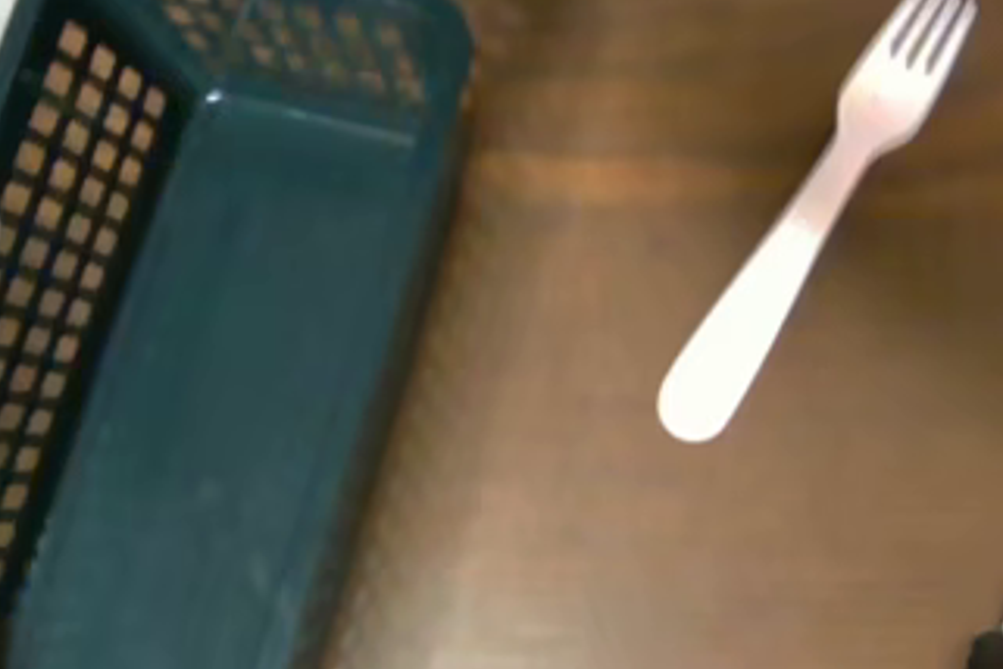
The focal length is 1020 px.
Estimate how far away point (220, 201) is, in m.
0.348
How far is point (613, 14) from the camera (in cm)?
33.9
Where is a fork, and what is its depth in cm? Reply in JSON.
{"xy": [901, 70], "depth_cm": 31.8}
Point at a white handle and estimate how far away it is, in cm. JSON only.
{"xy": [713, 373], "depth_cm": 31.2}
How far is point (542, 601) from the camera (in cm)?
30.9
